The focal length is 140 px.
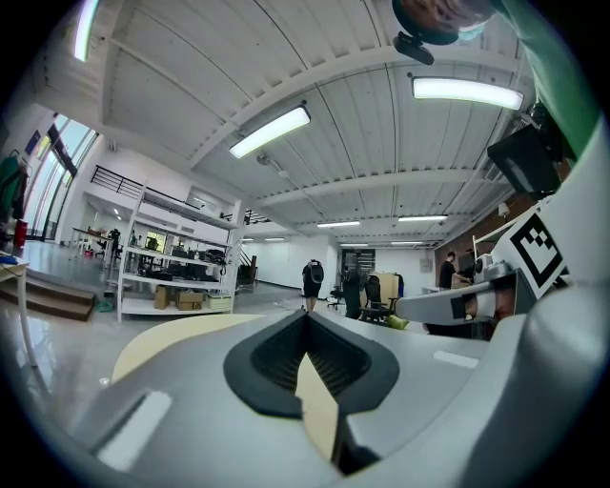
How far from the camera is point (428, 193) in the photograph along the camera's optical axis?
2427mm

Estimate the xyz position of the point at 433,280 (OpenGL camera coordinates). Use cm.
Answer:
(545.0, -169.8, -470.5)

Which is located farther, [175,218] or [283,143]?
[175,218]

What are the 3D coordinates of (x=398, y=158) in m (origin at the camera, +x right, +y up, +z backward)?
(1.500, 1.296, -1.836)

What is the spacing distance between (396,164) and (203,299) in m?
4.174

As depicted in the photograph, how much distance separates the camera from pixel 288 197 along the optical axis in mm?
3226

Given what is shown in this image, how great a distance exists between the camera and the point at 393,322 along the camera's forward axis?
244.2cm

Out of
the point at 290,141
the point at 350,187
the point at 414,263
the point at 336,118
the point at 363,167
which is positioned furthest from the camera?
the point at 414,263

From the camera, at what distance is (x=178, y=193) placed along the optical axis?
5.621 metres

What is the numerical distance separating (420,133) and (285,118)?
173.8cm

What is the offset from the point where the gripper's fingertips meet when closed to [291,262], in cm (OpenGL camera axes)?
(-54.2, -87.6, -584.3)

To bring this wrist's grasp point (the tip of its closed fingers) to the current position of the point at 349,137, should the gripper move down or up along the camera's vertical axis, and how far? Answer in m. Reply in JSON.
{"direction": "up", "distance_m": 1.472}

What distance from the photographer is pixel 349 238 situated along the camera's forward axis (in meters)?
5.759

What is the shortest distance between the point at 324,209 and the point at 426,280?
211.07 inches

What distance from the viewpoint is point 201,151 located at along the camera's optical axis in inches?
71.92

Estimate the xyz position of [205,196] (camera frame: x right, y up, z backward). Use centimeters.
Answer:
(-547.5, 243.8, -687.5)

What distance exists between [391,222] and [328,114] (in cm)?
367.6

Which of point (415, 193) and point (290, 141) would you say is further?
point (415, 193)

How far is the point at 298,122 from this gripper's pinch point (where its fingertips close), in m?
1.651

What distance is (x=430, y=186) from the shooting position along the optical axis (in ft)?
7.268

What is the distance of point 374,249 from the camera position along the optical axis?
5.760 m

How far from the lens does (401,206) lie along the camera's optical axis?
10.490 feet

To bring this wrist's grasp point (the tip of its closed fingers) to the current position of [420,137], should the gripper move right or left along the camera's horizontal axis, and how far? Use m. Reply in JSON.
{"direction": "right", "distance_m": 1.571}

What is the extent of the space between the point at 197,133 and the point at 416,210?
4994 mm

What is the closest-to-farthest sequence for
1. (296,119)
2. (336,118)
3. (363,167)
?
(296,119)
(336,118)
(363,167)

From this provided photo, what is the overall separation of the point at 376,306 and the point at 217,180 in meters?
4.059

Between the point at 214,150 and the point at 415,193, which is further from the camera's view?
the point at 415,193
